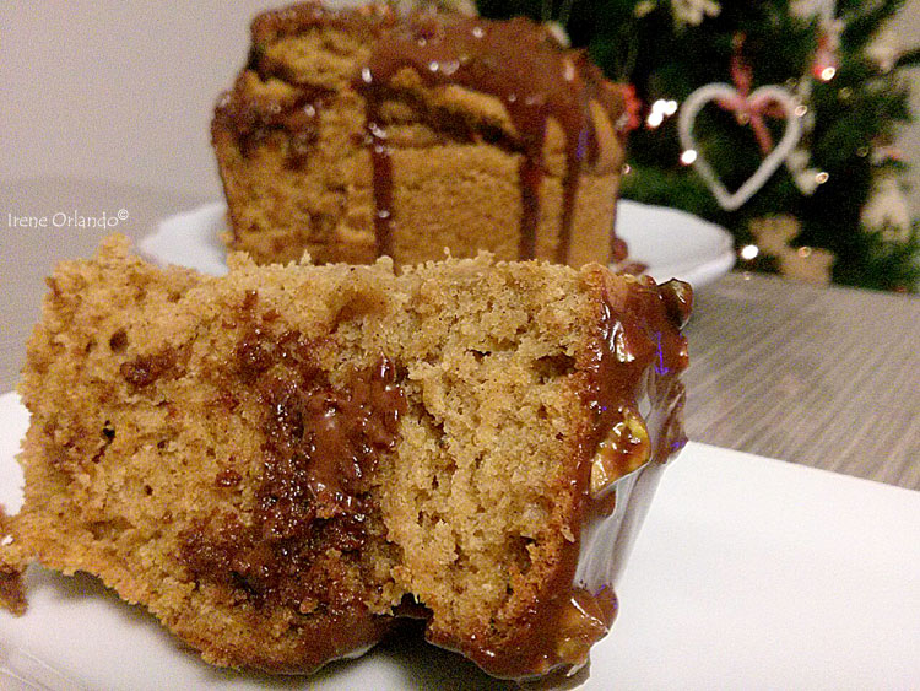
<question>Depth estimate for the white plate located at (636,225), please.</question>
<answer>580 mm</answer>
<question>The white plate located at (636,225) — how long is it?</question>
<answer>276 mm</answer>
